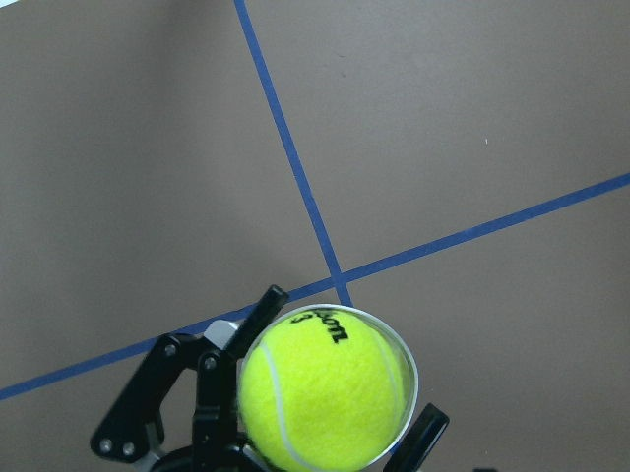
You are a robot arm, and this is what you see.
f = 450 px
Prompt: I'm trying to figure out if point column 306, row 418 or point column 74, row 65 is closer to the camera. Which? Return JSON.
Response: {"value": "point column 306, row 418"}

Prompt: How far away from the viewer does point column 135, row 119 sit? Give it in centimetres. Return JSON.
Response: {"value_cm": 46}

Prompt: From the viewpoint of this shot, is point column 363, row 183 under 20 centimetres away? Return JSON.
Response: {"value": false}

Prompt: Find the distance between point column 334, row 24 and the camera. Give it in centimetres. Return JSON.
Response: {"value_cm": 45}

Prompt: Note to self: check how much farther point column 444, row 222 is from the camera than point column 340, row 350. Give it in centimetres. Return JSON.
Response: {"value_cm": 24}

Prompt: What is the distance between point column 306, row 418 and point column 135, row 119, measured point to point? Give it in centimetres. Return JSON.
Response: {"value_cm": 39}

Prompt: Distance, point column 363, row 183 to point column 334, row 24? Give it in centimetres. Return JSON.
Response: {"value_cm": 17}

